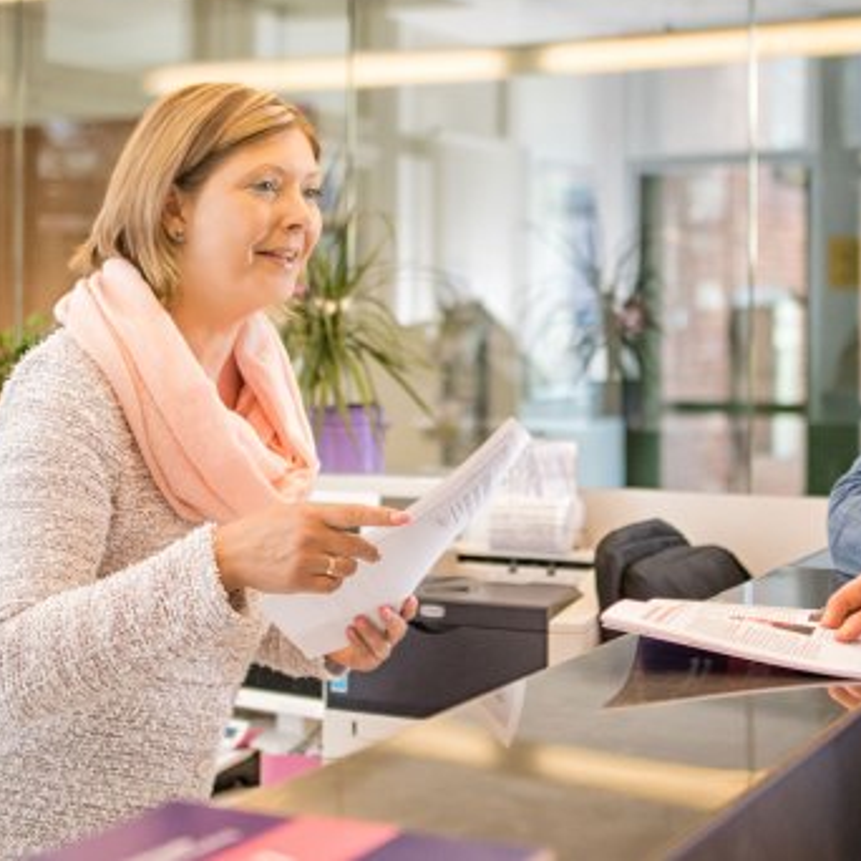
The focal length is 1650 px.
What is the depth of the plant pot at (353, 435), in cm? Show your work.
Edge pixels: (314, 432), (385, 432)
Actual span: about 14.7 cm
Span in the image = 385 - 314 = 71 px
Depth = focal length * actual span / span in the image = 1650 * 14.7 / 71 = 341.6 cm
